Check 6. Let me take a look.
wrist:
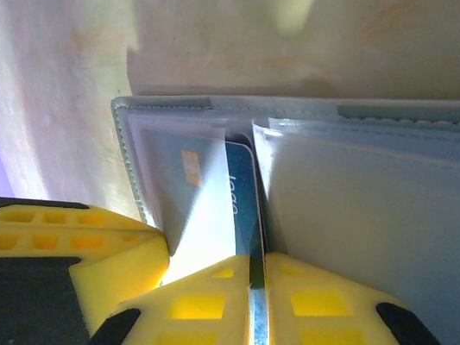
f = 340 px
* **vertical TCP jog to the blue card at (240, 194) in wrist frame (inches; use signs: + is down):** -0.8
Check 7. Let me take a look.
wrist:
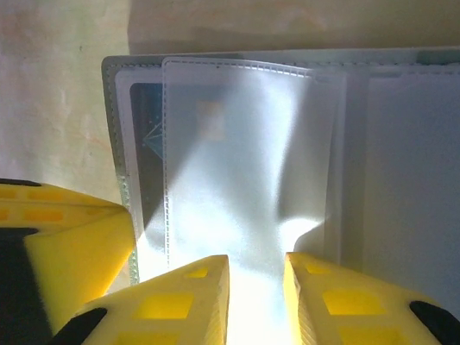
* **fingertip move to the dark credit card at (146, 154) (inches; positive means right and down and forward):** -1.5, -0.8, 1.2
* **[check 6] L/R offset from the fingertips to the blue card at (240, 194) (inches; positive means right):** -0.2
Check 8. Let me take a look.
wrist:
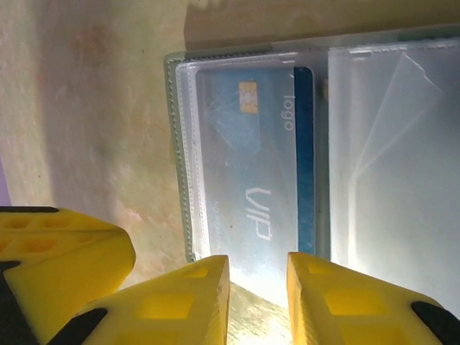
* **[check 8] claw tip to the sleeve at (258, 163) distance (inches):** 1.6
